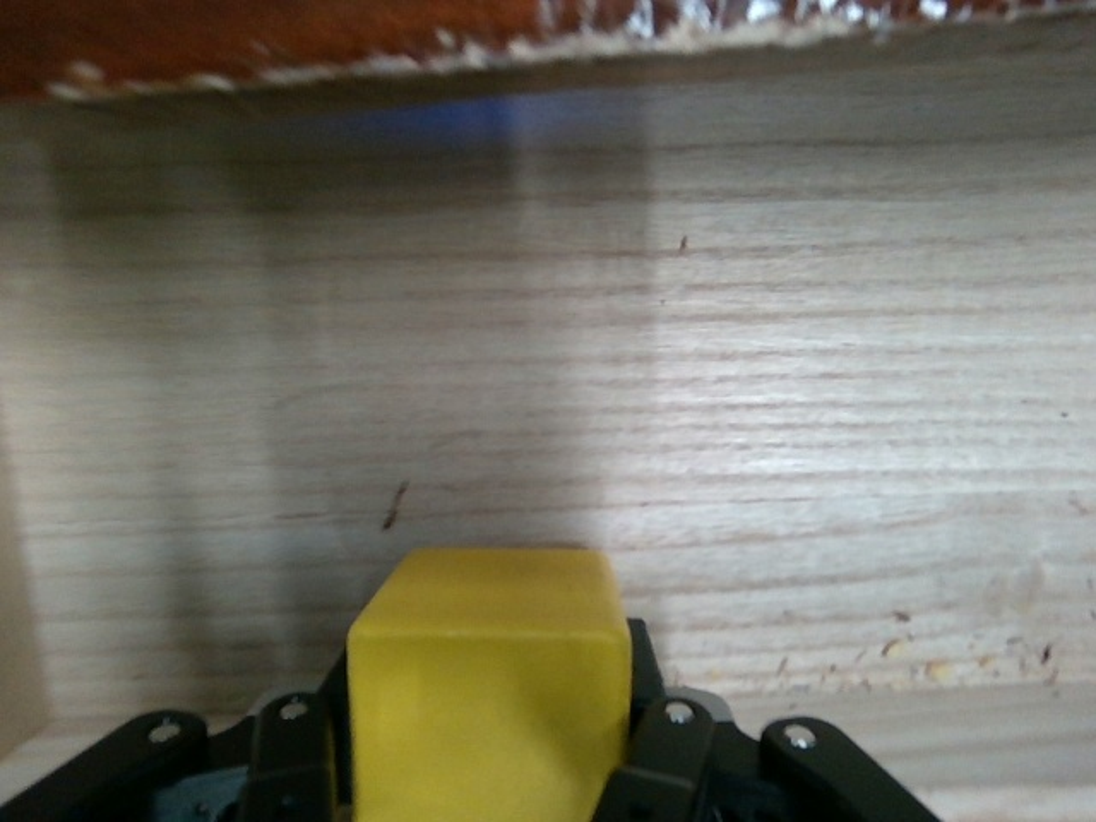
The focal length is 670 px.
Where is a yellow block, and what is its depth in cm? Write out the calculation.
Location: (492, 655)
Endpoints: (350, 685), (629, 685)
Size in pixels = 629 − 350 = 279 px
True size ≈ 4.9 cm
Depth = focal length × true size ÷ size in pixels = 670 × 4.9 ÷ 279 = 11.8 cm
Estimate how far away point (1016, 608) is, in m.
0.177
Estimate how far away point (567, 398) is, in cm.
17.0
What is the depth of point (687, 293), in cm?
16.7
